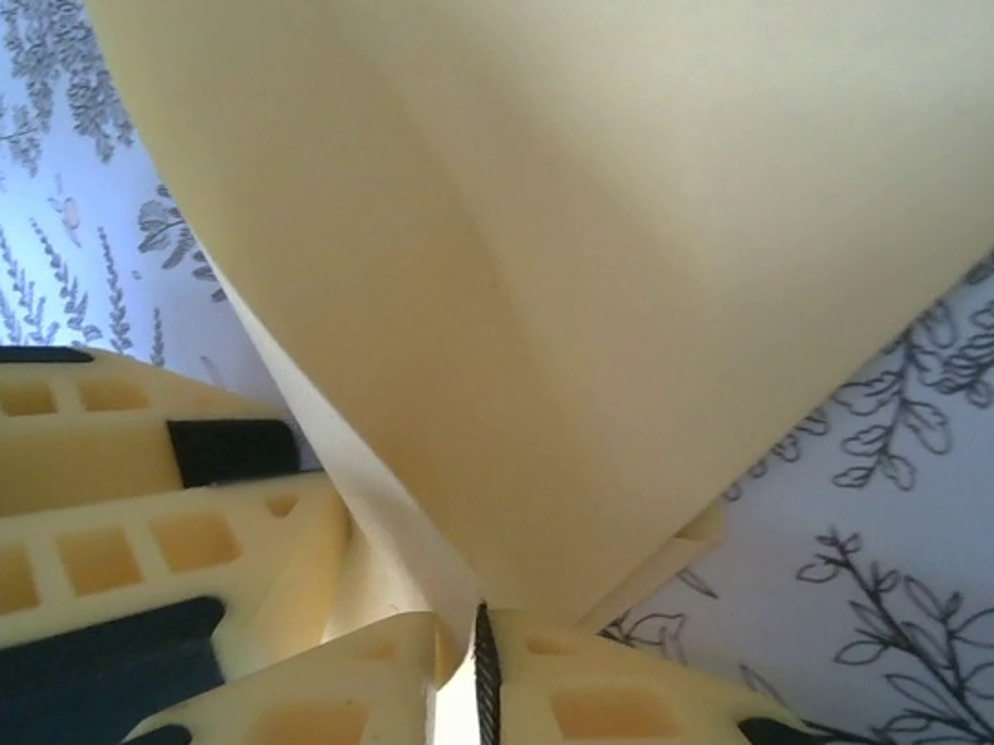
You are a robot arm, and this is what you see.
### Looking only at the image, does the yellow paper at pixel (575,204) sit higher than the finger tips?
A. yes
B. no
A

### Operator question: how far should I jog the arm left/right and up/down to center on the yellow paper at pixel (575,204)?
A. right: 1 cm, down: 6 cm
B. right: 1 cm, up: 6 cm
B

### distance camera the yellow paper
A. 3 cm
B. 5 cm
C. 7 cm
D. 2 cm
C

